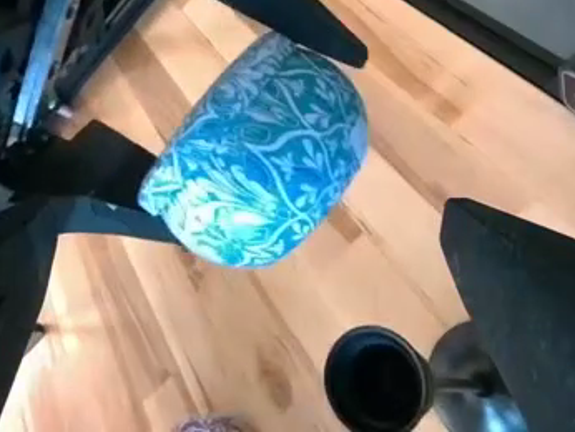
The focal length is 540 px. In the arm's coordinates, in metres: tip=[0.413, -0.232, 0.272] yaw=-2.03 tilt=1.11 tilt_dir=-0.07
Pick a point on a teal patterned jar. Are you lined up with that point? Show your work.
Teal patterned jar: pixel (253, 171)
Spot straight below the gripper: (299, 255)
Offset right in the image ~ 0.001 m
Offset up in the image ~ 0.013 m
Image right, in the arm's axes = (cos(yaw), sin(yaw)) = (cos(-2.03), sin(-2.03)) = (-0.443, -0.896)
Image up, in the arm's axes = (-sin(yaw), cos(yaw)) = (0.896, -0.443)
Move = offset right * image right + offset up * image up = 0.001 * (-0.443, -0.896) + 0.013 * (0.896, -0.443) = (0.011, -0.007) m
Target = tip + move = (0.413, -0.232) + (0.011, -0.007) = (0.424, -0.239) m
Distance to move = sqrt(0.011**2 + (-0.007)**2) = 0.013 m
Lined up (within 0.02 m)? 0.013 < 0.02, so yes
